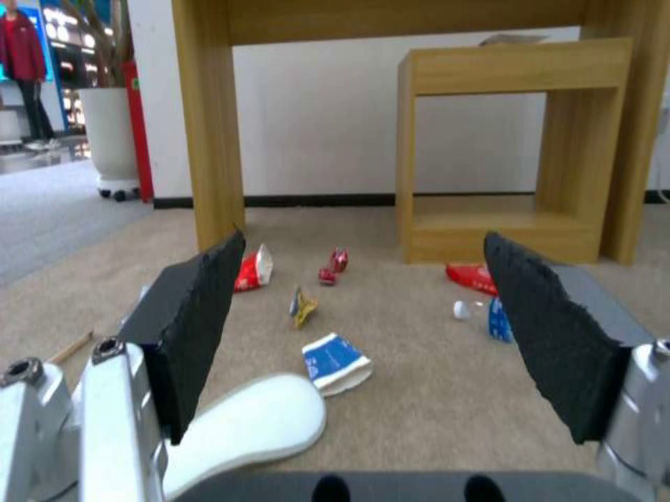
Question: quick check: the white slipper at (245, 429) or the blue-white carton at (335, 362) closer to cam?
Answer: the white slipper

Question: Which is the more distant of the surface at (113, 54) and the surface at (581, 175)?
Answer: the surface at (113, 54)

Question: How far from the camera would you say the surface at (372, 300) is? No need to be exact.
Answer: approx. 86 centimetres

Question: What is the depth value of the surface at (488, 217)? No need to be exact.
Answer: approx. 108 centimetres

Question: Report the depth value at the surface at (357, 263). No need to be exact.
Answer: approx. 107 centimetres

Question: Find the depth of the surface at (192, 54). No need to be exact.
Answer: approx. 100 centimetres

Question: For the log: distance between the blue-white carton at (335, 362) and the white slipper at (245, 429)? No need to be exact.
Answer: approx. 19 centimetres

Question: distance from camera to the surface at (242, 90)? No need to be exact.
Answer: approx. 160 centimetres

